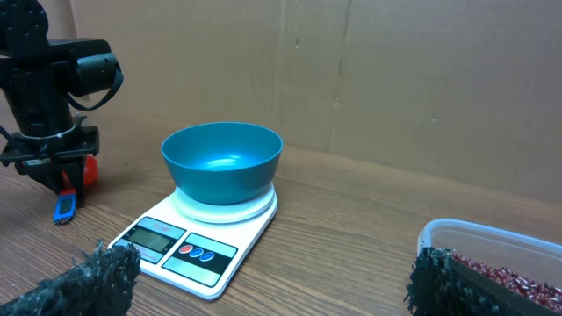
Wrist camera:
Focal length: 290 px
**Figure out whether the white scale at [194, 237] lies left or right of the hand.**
Left

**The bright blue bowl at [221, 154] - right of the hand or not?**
No

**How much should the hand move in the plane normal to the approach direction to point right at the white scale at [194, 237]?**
Left 10.2 centimetres, then down 15.9 centimetres

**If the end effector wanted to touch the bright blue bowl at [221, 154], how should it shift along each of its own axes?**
Left 9.8 centimetres, then down 12.4 centimetres, then forward 36.3 centimetres

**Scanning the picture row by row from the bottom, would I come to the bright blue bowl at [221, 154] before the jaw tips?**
No

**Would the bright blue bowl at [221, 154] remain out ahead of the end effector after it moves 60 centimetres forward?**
No

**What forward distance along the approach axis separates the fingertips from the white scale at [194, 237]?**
19.8 centimetres

